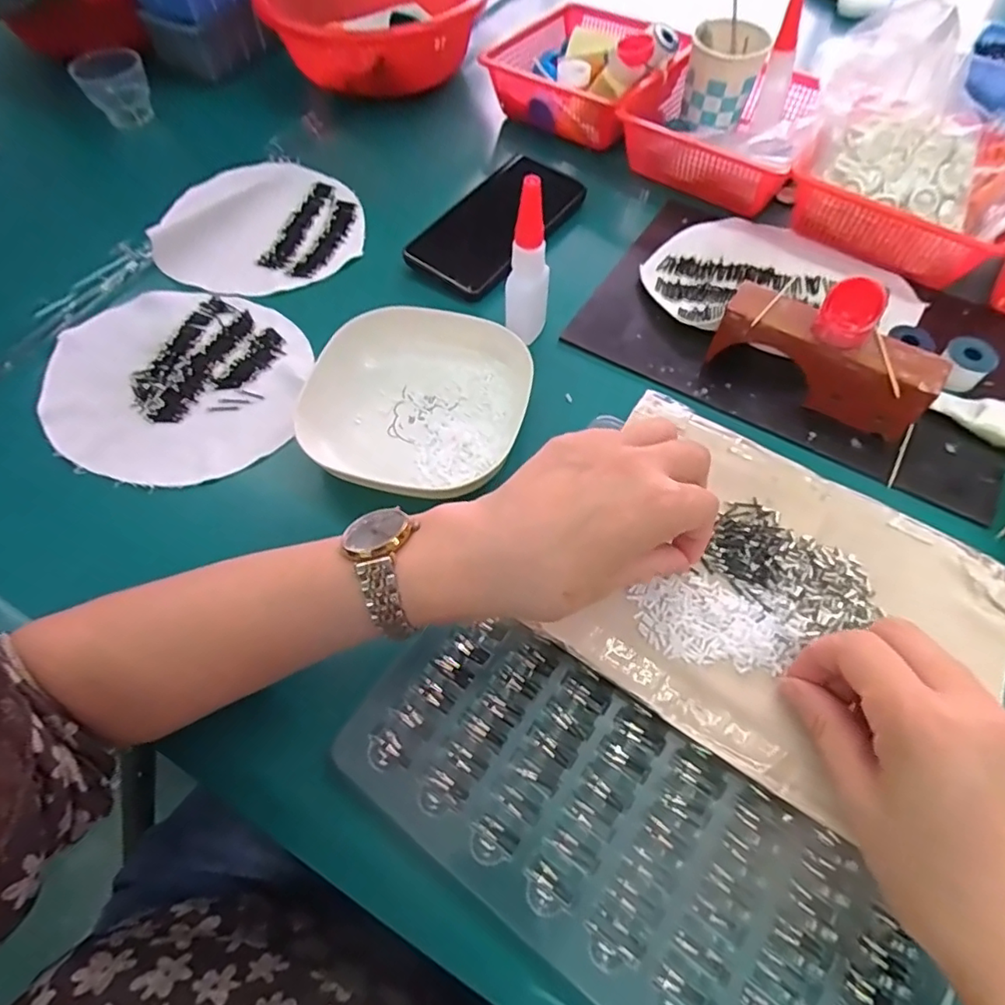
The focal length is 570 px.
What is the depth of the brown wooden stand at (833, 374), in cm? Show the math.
Opposite edges: (721, 322), (932, 404)
True span ~ 15.0 cm
Apparent span = sqrt((932 - 721)**2 + (404 - 322)**2) = 226 px
Depth = focal length * true span / apparent span = 570 * 15.0 / 226 = 37.8 cm
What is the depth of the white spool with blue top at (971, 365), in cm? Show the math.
Opposite edges: (967, 336), (967, 393)
True span ~ 3.9 cm
Apparent span = 393 - 336 = 57 px
Depth = focal length * true span / apparent span = 570 * 3.9 / 57 = 39.0 cm
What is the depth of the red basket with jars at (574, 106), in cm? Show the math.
Opposite edges: (479, 59), (626, 97)
True span ~ 14.7 cm
Apparent span = sqrt((626 - 479)**2 + (97 - 59)**2) = 152 px
Depth = focal length * true span / apparent span = 570 * 14.7 / 152 = 55.1 cm
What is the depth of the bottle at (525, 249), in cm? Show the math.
Opposite edges: (528, 174), (528, 345)
True span ~ 11.4 cm
Apparent span = 345 - 174 = 171 px
Depth = focal length * true span / apparent span = 570 * 11.4 / 171 = 38.0 cm
